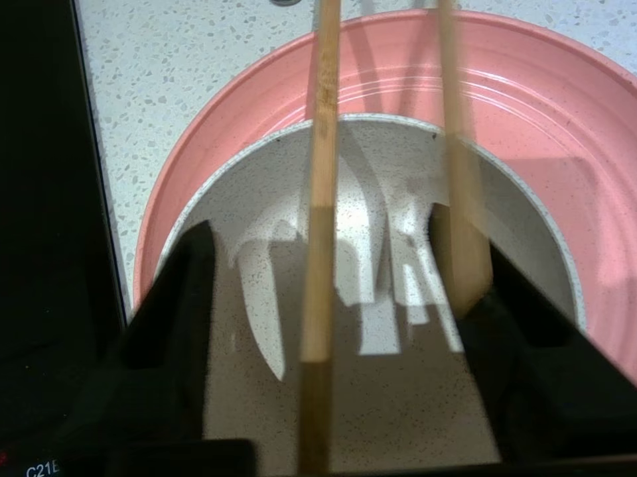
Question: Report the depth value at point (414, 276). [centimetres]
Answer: 17.1 cm

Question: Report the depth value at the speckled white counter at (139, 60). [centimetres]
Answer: 23.7 cm

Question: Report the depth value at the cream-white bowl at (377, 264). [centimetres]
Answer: 17.3 cm

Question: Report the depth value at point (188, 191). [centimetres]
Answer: 18.6 cm

